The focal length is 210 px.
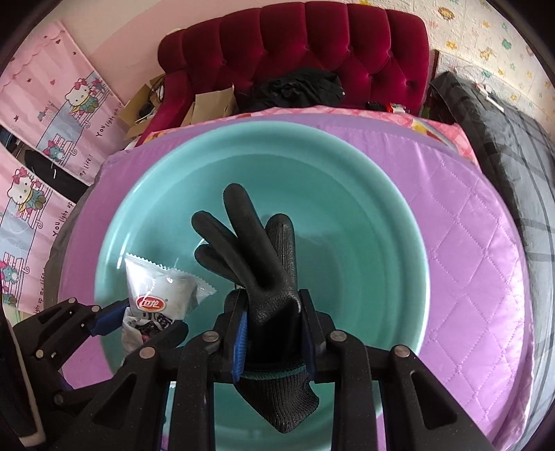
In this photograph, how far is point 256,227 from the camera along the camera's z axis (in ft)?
0.379

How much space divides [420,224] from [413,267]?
0.124 m

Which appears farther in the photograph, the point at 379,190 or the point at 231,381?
the point at 379,190

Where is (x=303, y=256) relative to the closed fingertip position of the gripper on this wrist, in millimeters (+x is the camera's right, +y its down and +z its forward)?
(29, -21, 83)

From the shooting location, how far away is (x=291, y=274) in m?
0.113

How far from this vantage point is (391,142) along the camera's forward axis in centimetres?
23.7

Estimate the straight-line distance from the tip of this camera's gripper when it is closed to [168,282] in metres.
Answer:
0.077

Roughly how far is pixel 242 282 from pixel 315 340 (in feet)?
0.162

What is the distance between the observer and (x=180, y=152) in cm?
17.9

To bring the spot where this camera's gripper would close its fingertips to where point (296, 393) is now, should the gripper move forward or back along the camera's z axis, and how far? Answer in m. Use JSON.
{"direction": "back", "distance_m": 0.031}

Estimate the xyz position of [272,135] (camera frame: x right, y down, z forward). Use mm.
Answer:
(-1, -89, 165)

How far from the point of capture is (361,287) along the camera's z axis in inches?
6.48

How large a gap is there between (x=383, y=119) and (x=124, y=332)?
0.427 m

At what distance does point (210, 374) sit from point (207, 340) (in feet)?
0.052

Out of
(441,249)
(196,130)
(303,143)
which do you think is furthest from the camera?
(196,130)

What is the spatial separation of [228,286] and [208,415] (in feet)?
0.542

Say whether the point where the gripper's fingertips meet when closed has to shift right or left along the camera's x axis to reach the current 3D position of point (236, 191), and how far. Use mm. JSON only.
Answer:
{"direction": "left", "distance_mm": 23}

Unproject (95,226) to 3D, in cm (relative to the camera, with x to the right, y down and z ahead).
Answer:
(-34.0, -2.7, 30.2)

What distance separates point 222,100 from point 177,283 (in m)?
0.923

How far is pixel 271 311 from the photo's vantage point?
9.8 centimetres

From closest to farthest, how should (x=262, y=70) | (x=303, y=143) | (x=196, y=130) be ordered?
(x=303, y=143)
(x=196, y=130)
(x=262, y=70)

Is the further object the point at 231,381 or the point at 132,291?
the point at 132,291

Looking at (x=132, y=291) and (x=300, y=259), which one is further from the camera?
(x=300, y=259)

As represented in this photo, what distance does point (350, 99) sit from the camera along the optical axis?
740 millimetres

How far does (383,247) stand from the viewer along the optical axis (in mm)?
130

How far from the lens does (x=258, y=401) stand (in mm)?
96

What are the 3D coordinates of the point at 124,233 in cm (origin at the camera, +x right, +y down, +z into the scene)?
(-14.9, -0.7, 17.6)
